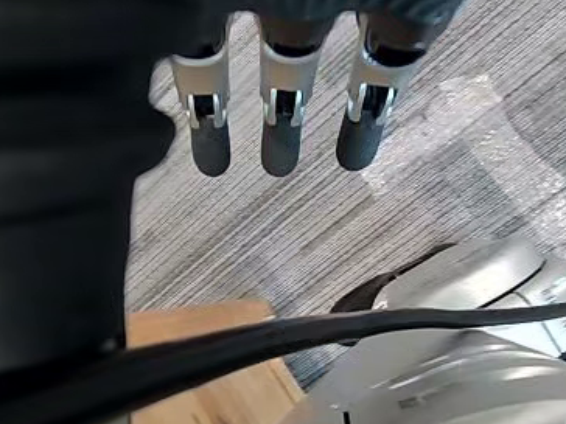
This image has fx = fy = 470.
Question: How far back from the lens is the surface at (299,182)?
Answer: 68.4 cm

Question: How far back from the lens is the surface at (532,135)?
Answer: 60.3 cm

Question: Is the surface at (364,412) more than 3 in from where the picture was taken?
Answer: Yes

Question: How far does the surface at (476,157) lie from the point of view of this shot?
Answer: 61.7 cm

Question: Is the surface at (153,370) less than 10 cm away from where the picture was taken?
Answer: Yes

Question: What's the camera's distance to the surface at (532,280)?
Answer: 22.3 cm

